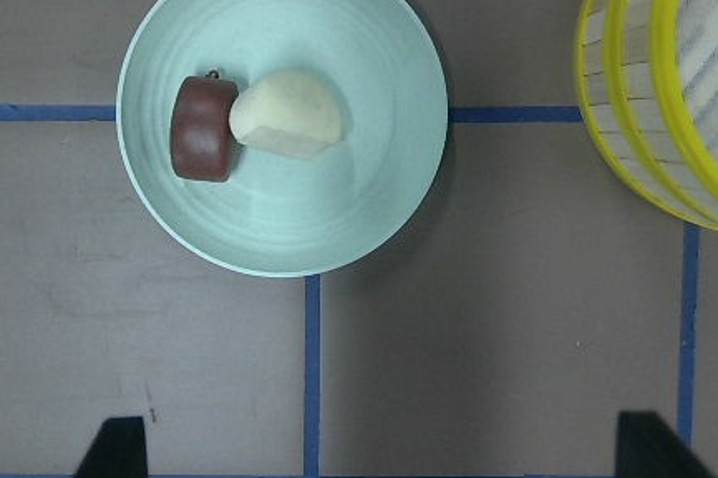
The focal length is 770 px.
[request] how long is the brown bun located at (204,128)
Round it. Write numbers in words.
[reply] six centimetres
[request] how wide would u say the brown bun located at (204,128) is
Round it. Write numbers in words.
[reply] three centimetres
[request] How far is it from the cream bun located at (291,118) over to the brown bun located at (204,128)? Round it. Write numbers in words.
[reply] five centimetres
